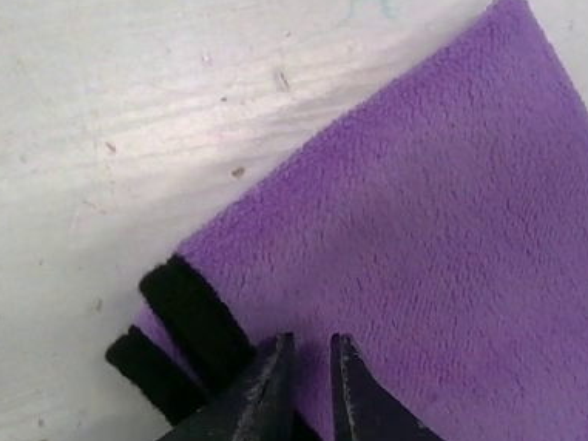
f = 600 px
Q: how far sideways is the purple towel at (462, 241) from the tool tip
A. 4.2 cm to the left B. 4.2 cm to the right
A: B. 4.2 cm to the right
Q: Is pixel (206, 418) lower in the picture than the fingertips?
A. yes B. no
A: A. yes
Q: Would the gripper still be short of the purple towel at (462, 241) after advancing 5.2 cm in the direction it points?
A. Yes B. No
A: B. No
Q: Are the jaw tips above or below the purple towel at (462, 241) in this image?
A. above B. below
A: B. below
